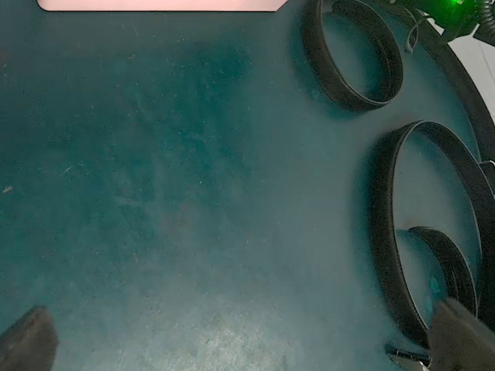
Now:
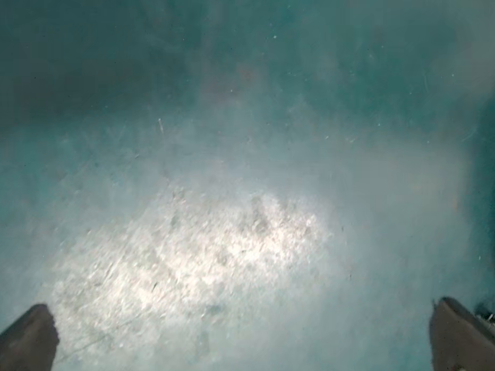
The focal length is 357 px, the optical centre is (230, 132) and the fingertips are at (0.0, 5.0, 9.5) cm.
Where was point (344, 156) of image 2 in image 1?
[262, 252]
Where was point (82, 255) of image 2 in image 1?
out of view
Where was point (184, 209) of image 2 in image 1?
[159, 317]
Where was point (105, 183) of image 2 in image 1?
[101, 310]
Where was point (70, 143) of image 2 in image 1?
[75, 285]
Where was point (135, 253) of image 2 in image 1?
[129, 362]
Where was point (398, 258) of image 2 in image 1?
[318, 321]
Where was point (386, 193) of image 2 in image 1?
[297, 272]
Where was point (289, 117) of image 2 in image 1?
[220, 233]
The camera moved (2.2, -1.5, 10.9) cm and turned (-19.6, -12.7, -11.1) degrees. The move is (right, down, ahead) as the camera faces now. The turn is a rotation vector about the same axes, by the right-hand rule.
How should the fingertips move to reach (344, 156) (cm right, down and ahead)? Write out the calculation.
Match in image 1: (262, 252)
Lens distortion: small, but non-square pixels can throw off triangulation
Depth: about 23.8 cm
Right of the camera = (x - centre x) * depth / focal length = (344 - 230) * 23.8 / 357 = 7.6 cm
Down from the camera = (y - centre y) * depth / focal length = (156 - 132) * 23.8 / 357 = 1.6 cm
Offset = (right, down, depth) - fingertips = (7.6, 1.6, 23.8) - (0.0, 5.0, 9.5) = (7.6, -3.4, 14.3) cm
If I closed now, would that point be between the fingertips? no
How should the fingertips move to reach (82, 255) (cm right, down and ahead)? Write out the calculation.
Match in image 1: out of view, so can't triangulate
Depth: about 18.6 cm
Right of the camera: about -7.7 cm
Down from the camera: about 6.0 cm
Offset = (right, down, depth) - fingertips = (-7.7, 6.0, 18.6) - (0.0, 5.0, 9.5) = (-7.7, 1.0, 9.1) cm
If I closed now, would that point be between the fingertips? no
